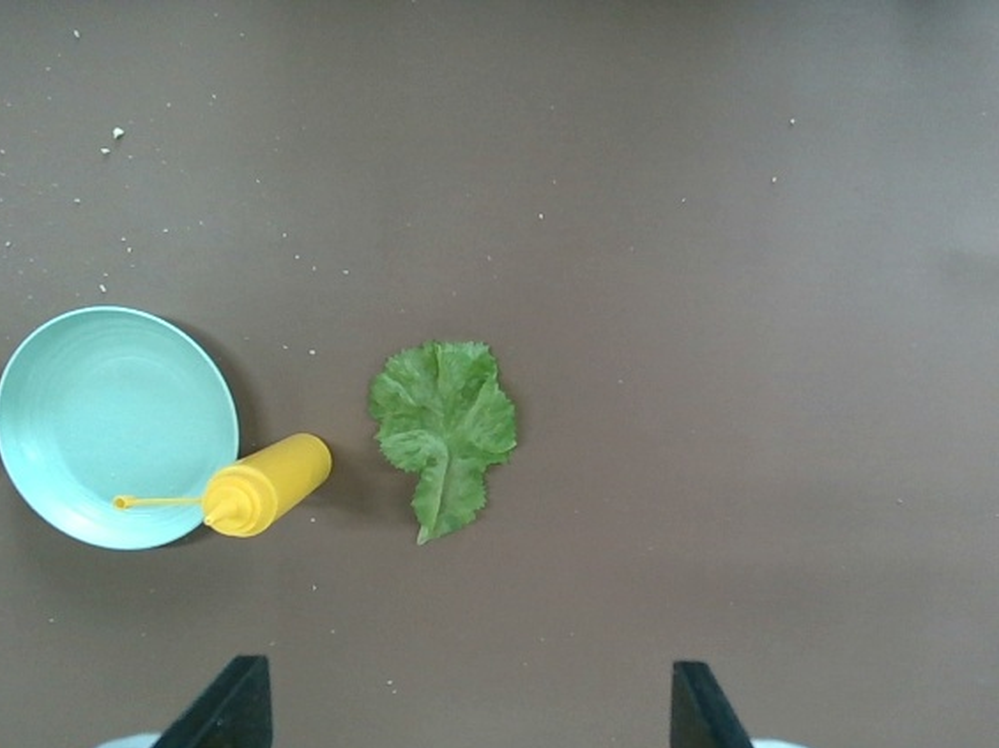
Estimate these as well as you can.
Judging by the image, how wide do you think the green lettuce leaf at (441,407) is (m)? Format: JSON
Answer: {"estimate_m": 0.110}
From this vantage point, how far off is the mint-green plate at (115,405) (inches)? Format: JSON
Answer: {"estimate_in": 22.3}
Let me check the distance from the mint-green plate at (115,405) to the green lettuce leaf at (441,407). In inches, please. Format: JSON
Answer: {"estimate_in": 10.8}
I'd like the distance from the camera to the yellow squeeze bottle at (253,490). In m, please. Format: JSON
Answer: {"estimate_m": 0.429}
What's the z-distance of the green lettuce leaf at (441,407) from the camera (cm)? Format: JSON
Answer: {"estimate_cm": 55.6}
